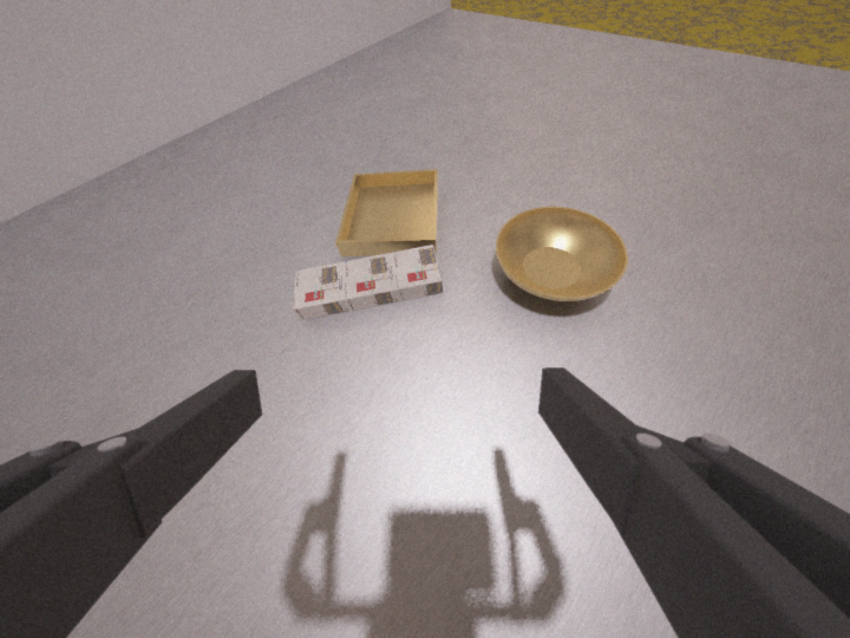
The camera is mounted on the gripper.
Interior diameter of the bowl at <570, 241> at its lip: 121 mm
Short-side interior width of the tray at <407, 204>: 109 mm
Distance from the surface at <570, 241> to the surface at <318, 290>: 282 mm
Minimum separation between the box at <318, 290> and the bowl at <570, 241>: 60 mm
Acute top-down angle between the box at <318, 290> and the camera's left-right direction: 10°
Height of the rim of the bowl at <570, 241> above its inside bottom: 29 mm
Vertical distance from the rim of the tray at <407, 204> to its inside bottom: 18 mm
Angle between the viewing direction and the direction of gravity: 32°
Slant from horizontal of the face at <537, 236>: 31°
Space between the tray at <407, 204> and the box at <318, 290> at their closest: 6 mm
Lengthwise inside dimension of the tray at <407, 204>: 125 mm
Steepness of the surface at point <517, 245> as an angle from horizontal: 33°
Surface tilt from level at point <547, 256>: 0°
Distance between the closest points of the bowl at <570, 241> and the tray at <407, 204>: 67 mm
